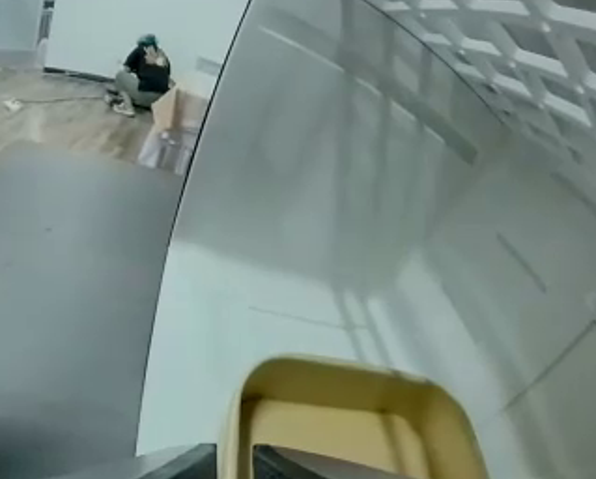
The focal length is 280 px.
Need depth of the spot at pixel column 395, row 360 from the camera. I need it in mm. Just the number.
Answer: 237
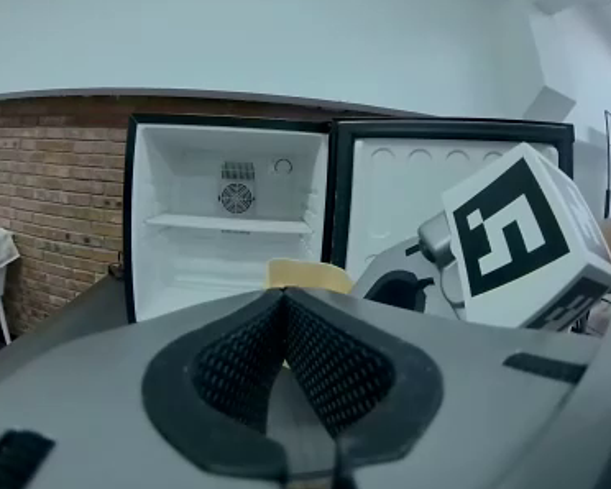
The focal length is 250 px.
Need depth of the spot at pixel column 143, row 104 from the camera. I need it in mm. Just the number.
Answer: 795
